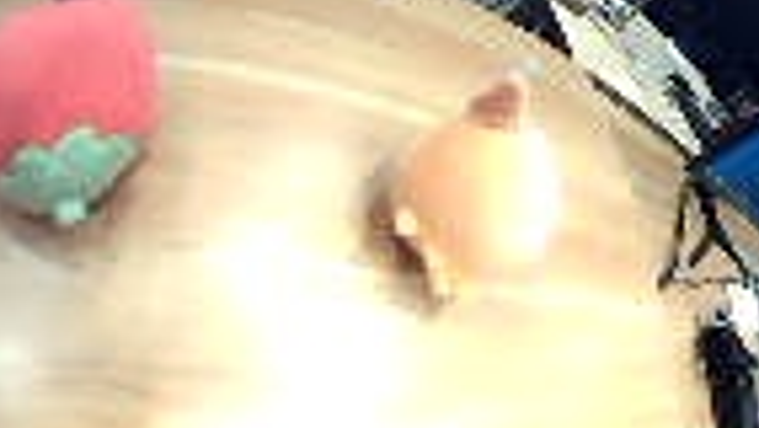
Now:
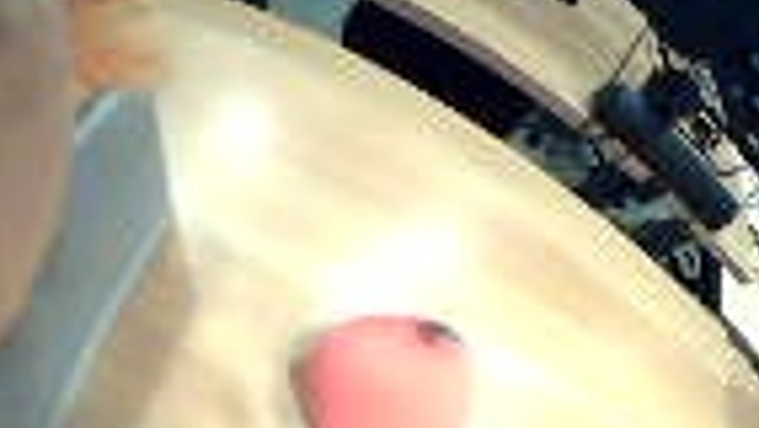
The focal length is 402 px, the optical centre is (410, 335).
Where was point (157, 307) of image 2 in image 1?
out of view
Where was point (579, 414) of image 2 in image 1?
[388, 122]
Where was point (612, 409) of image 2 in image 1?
[438, 118]
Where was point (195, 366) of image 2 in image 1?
out of view
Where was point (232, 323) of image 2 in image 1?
out of view
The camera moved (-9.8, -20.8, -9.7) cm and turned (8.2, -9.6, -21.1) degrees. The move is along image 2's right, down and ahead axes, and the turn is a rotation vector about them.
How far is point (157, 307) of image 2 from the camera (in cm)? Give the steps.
Same point in image 1: out of view, so can't triangulate
Estimated depth ≈ 28.4 cm
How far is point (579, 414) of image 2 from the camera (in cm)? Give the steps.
Same point in image 1: (388, 122)
Lens distortion: too large to triangulate
Estimated depth ≈ 42.9 cm
